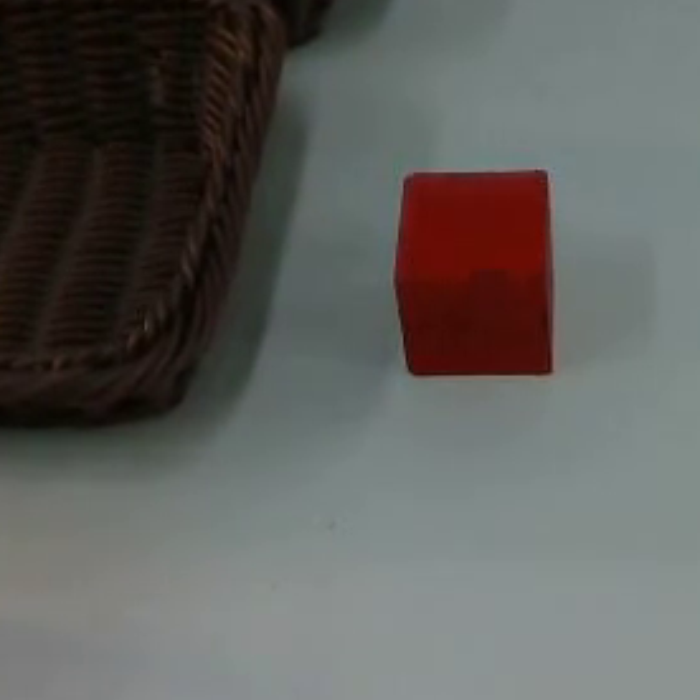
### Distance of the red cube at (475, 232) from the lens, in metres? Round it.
0.49m

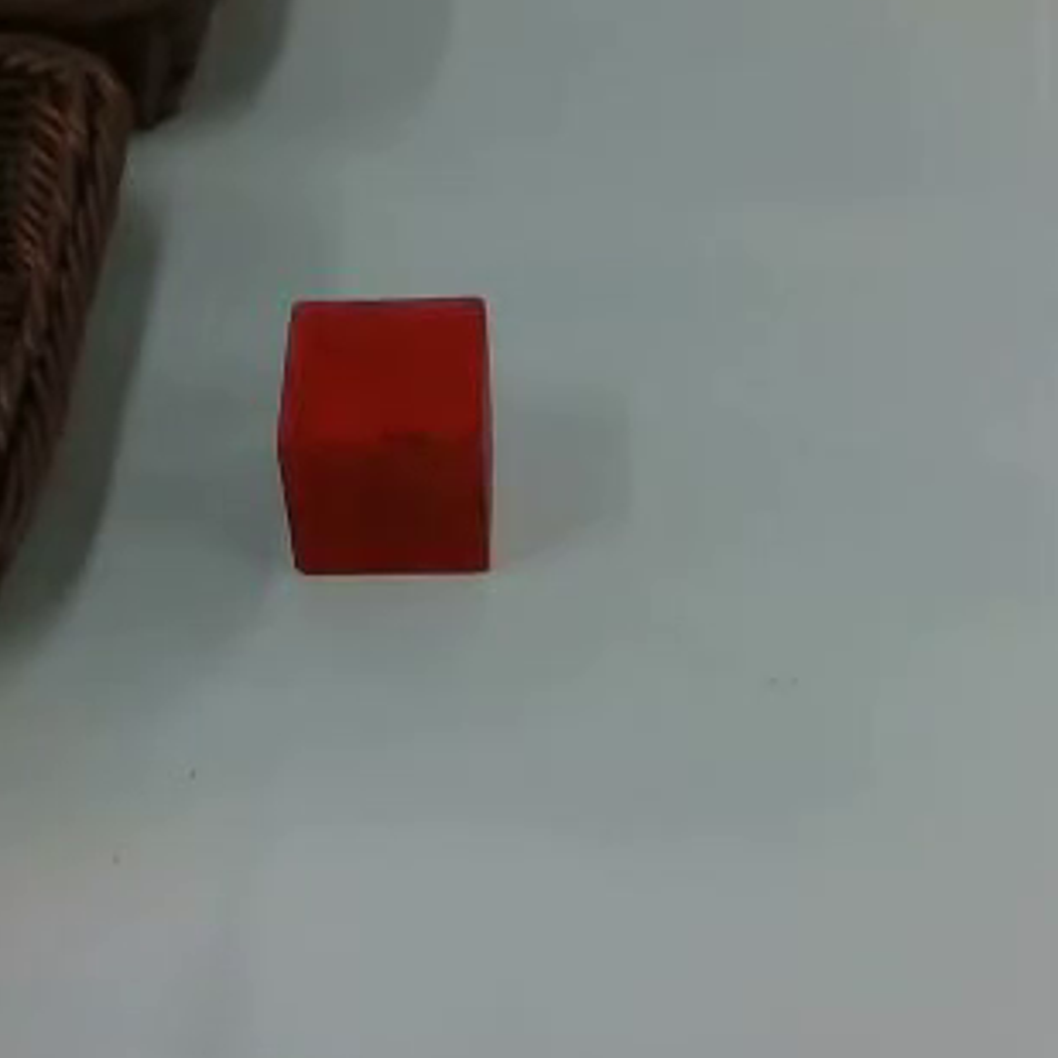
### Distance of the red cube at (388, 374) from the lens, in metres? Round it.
0.49m

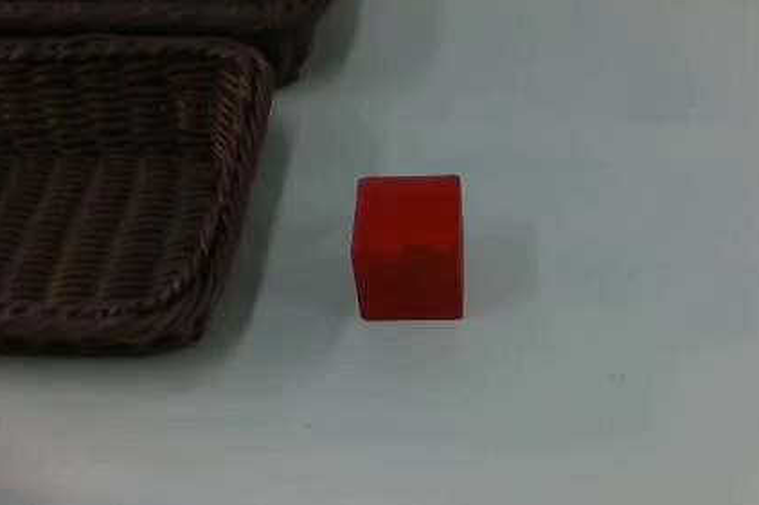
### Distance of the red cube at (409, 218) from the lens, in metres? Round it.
0.49m

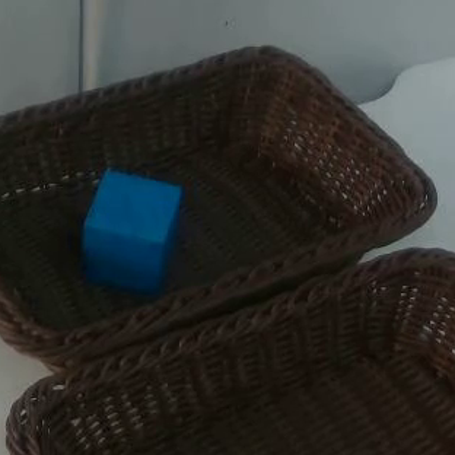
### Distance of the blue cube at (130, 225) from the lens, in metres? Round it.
0.53m

